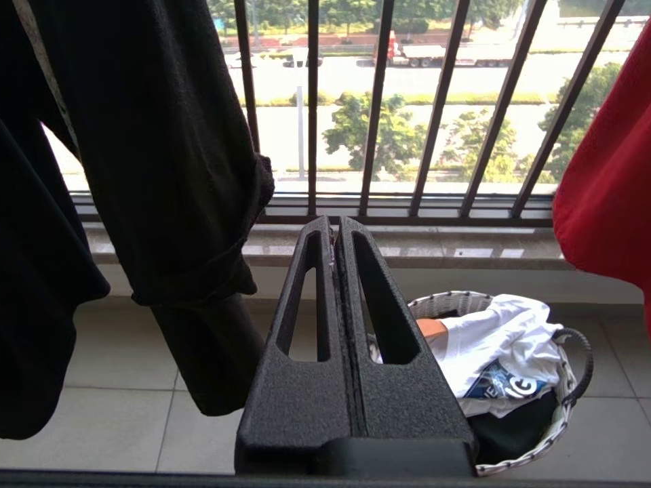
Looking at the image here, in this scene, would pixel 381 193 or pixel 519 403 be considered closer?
pixel 519 403

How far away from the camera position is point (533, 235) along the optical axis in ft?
4.00

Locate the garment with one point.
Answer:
[647,202]

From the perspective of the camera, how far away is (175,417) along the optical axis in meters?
1.15

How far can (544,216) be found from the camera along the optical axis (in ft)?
3.85

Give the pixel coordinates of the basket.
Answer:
(565, 420)

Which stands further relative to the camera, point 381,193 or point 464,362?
point 381,193

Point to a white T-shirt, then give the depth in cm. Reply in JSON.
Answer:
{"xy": [504, 339], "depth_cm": 89.3}

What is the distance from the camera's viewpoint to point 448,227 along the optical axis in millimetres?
1232

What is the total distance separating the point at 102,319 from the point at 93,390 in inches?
8.99

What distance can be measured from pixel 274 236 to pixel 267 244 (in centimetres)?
3.1

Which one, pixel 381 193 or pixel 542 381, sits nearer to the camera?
pixel 542 381

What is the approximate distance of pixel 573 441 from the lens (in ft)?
3.73

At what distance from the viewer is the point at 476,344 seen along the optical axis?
914 mm

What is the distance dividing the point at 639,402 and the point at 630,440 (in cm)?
11.4

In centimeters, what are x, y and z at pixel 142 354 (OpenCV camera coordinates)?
(-54.4, 33.0, 126.0)

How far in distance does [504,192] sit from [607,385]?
59.2 centimetres

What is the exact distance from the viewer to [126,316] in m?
1.34

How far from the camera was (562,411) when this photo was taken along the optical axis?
2.688ft

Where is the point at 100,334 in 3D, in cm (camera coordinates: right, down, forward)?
(-69.6, 28.0, 129.7)
